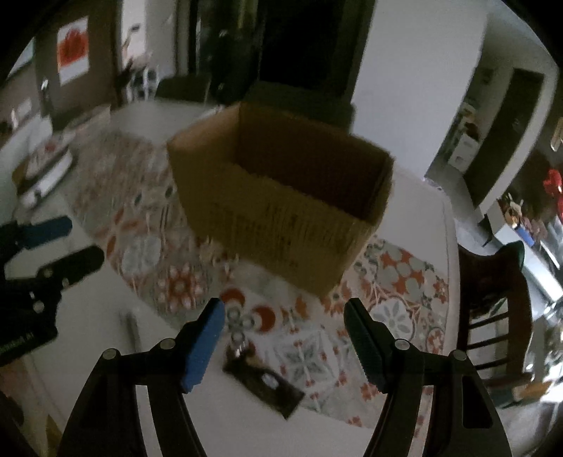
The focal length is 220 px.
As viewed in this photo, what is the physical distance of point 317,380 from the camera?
0.21 m

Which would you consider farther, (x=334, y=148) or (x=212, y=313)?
(x=334, y=148)

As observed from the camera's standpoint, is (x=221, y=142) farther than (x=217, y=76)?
No

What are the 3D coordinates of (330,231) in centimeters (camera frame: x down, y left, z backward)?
(-0.8, -3.6, -17.0)

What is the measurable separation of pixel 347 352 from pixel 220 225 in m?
0.22

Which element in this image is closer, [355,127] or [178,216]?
[178,216]

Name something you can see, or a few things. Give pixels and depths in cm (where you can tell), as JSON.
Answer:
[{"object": "flat dark snack packet", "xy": [264, 385], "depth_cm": 19.1}, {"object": "wooden chair", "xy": [493, 299]}]

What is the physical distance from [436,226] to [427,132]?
944 millimetres

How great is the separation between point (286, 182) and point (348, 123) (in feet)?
1.19

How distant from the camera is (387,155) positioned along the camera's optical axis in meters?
0.23

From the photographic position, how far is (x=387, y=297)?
0.915 ft

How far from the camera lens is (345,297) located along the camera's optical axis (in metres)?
0.28

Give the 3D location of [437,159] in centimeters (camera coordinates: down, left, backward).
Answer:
(-121.3, -223.0, -241.8)

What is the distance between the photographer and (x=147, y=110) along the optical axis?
63.6 centimetres

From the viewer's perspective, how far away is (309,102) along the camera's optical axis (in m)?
0.55

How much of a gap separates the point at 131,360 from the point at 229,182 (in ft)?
0.53

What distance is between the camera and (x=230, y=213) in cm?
22.4

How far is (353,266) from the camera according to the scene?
304 millimetres
